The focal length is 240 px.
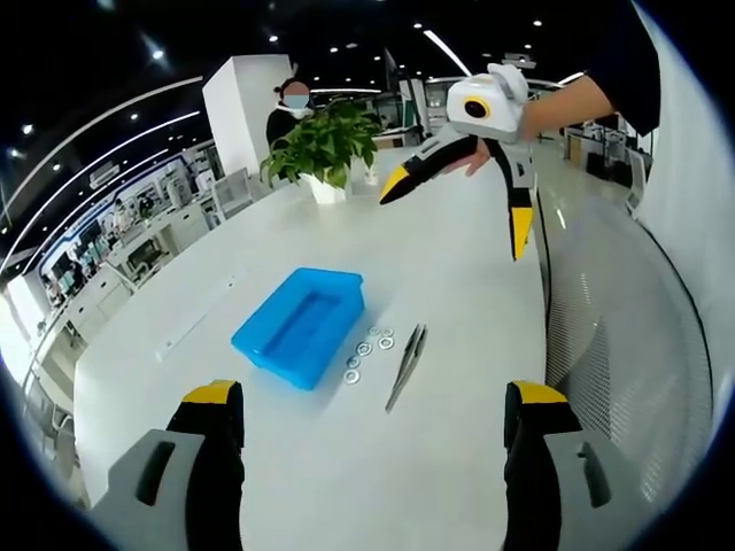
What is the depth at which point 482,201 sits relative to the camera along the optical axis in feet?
1.945

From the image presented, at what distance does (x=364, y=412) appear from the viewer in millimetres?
223

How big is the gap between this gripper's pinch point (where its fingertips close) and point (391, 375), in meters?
0.149

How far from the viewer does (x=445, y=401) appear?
0.217 metres

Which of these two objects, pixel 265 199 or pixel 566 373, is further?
pixel 265 199

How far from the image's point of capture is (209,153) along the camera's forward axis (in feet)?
13.769

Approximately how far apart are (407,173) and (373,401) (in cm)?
25.0

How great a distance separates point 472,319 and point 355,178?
0.898 m

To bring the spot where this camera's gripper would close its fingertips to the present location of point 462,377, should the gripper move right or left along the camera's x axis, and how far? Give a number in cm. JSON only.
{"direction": "right", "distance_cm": 9.4}

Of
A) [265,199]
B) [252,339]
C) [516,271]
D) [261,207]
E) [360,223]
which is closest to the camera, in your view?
[252,339]

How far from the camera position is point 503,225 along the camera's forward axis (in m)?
0.472

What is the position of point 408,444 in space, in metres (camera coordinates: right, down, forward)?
(0.034, 0.158, 0.186)

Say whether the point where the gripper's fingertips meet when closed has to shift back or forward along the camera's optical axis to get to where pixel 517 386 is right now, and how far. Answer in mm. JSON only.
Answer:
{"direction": "back", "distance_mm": 26}

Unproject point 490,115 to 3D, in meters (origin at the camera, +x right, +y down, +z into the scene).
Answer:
(0.112, -0.153, 0.172)

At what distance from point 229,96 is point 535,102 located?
3.602 metres

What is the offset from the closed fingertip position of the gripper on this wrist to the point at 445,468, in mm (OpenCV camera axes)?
(61, 113, 43)

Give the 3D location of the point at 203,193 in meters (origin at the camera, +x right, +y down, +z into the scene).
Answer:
(-2.182, -1.080, 2.456)

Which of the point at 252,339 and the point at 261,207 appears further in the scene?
the point at 261,207

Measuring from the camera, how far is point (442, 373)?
0.799 ft

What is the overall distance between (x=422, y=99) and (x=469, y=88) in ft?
21.267

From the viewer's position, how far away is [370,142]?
65.2 cm

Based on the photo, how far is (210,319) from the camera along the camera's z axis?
0.393 m

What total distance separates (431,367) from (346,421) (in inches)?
4.34

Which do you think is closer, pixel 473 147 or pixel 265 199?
pixel 473 147

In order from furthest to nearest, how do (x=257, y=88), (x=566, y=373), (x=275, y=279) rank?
1. (x=257, y=88)
2. (x=275, y=279)
3. (x=566, y=373)

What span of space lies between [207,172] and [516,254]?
3.813 m

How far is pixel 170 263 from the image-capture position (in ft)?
2.427
